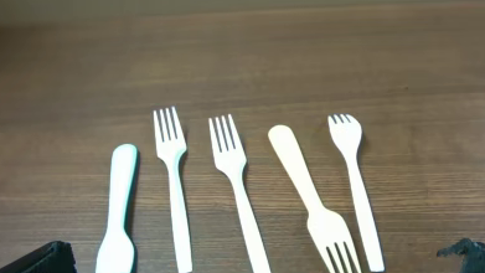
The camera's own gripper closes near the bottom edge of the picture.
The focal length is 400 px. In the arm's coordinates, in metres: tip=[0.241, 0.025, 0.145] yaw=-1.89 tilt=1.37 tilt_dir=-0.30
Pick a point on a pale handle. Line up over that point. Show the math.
Pale handle: pixel (282, 135)
Going straight down, the gripper lands: below the picture
Error right in the picture ≈ -0.002 m
Error up in the picture ≈ 0.230 m
Picture right, in the arm's axes = (cos(yaw), sin(yaw)) = (cos(-1.89), sin(-1.89)) = (-0.314, -0.949)
Picture up, in the arm's axes = (-sin(yaw), cos(yaw)) = (0.949, -0.314)
Move = error right * picture right + error up * picture up = -0.002 * (-0.314, -0.949) + 0.230 * (0.949, -0.314) = (0.219, -0.070) m
New position = tip + move = (0.241, 0.025) + (0.219, -0.070) = (0.460, -0.045) m
Distance to move = sqrt(0.219^2 + (-0.070)^2) = 0.230 m
Already lined up (within 0.02 m)? 0.230 >= 0.02, so no
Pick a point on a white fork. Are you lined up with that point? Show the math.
White fork: pixel (171, 143)
Going straight down, the gripper lands: below the picture
Error right in the picture ≈ -0.105 m
Error up in the picture ≈ 0.229 m
Picture right, in the arm's axes = (cos(yaw), sin(yaw)) = (cos(-1.89), sin(-1.89)) = (-0.314, -0.949)
Picture up, in the arm's axes = (-sin(yaw), cos(yaw)) = (0.949, -0.314)
Move = error right * picture right + error up * picture up = -0.105 * (-0.314, -0.949) + 0.229 * (0.949, -0.314) = (0.250, 0.028) m
New position = tip + move = (0.241, 0.025) + (0.250, 0.028) = (0.491, 0.053) m
Distance to move = sqrt(0.250^2 + 0.028^2) = 0.252 m
Lined up (within 0.02 m)? 0.252 >= 0.02, so no
